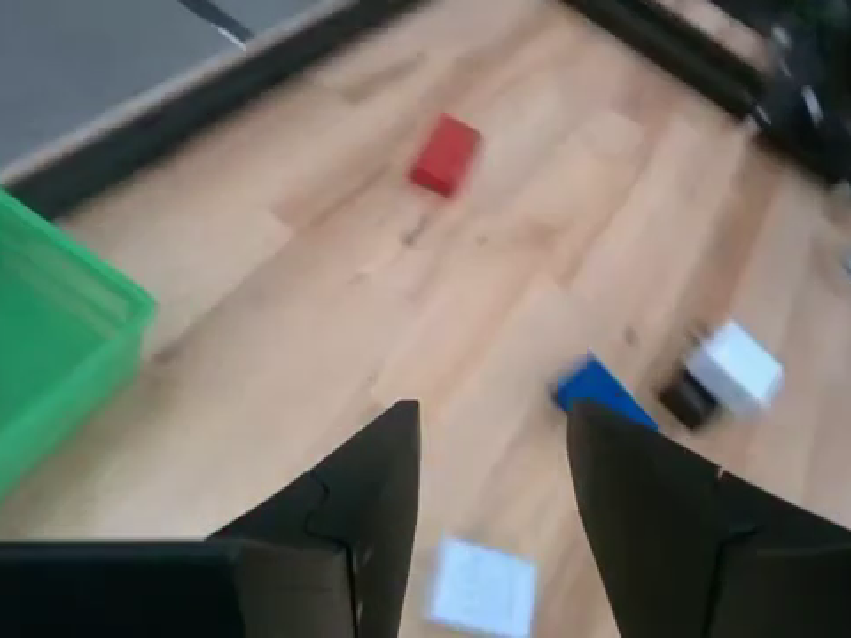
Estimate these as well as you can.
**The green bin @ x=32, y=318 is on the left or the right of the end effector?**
left

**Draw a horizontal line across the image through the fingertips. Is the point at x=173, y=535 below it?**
yes

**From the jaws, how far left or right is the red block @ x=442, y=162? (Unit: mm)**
left 16 millimeters

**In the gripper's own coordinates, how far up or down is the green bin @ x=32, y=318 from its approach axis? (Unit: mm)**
down 37 millimeters

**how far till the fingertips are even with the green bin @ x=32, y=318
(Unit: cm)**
~17 centimeters

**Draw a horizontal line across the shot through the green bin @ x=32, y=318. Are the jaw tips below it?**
yes

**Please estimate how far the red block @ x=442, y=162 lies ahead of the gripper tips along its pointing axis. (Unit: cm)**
~32 centimeters

